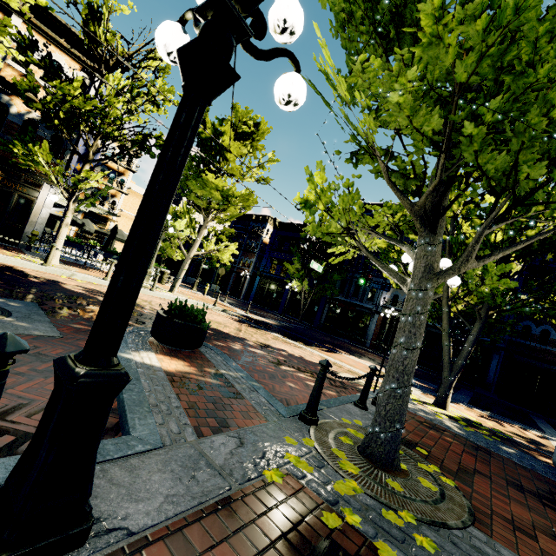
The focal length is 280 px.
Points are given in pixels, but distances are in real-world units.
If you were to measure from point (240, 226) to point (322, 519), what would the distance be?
134 feet

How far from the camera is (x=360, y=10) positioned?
3.61 metres

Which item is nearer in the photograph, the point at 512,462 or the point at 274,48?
the point at 274,48

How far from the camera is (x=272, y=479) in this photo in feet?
7.69

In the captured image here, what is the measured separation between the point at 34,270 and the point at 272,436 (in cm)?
1007

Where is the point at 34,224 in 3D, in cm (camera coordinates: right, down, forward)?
(-1114, -244, 1270)

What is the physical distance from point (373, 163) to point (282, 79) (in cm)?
194

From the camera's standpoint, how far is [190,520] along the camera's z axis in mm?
1757

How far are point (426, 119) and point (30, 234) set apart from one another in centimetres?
1581

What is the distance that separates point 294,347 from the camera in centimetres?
1134

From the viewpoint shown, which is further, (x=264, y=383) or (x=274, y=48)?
(x=264, y=383)

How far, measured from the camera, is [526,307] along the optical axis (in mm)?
7598

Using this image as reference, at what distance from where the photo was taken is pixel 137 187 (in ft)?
109

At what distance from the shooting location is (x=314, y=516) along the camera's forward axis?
2.15 meters

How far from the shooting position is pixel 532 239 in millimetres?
2869

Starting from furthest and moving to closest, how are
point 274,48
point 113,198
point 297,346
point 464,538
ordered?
point 113,198, point 297,346, point 464,538, point 274,48

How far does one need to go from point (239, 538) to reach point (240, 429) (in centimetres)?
129

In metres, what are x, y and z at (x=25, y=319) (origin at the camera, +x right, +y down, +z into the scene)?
(-4.10, 0.67, 4.51)

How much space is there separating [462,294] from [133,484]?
33.6 feet

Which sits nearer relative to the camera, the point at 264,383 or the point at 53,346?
the point at 53,346

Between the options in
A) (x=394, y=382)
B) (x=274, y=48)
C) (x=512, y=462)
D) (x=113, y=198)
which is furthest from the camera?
(x=113, y=198)

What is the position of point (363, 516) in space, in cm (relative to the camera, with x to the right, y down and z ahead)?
(71, 197, 229)

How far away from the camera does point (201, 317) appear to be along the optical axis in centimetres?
525
